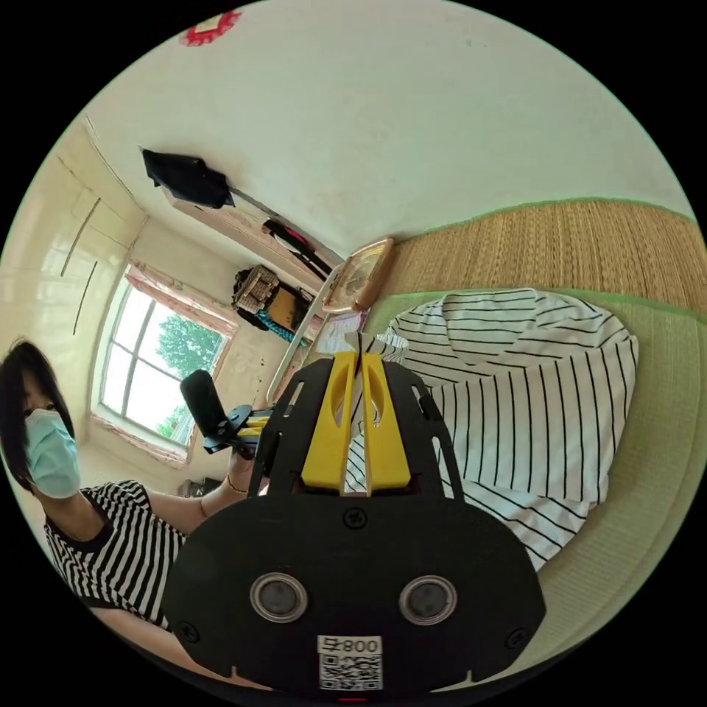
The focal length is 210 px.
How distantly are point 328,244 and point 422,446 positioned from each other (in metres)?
1.396

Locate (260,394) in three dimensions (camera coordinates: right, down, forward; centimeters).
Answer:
(-177.6, 62.5, 350.8)

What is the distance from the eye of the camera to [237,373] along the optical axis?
326.0 cm

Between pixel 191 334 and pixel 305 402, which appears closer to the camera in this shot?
pixel 305 402

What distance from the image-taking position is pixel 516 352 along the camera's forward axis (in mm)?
318

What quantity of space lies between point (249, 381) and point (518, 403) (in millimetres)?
3818

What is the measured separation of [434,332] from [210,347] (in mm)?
3728

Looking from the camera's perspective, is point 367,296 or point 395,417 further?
point 367,296

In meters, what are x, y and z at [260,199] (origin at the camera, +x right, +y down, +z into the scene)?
(-0.580, -0.954, 0.936)

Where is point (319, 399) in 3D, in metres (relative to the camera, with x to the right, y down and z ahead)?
(-0.016, 0.017, 0.086)

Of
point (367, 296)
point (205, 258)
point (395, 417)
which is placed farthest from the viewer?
point (205, 258)

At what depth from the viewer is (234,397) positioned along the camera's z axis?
329.8 centimetres

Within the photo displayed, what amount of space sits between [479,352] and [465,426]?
153 mm

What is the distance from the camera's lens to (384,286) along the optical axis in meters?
0.828

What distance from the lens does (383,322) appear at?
0.722m

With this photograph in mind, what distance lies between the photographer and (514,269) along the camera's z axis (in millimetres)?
381

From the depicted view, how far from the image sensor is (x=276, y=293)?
2550 mm

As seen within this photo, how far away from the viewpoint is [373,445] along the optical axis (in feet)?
0.231

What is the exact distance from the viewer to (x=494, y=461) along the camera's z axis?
27.8 centimetres

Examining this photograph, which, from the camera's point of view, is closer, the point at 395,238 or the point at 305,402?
the point at 305,402

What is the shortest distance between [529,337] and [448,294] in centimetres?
25.7

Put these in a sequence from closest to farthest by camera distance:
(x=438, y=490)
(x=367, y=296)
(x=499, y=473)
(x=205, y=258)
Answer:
(x=438, y=490)
(x=499, y=473)
(x=367, y=296)
(x=205, y=258)

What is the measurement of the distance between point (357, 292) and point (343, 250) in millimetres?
533
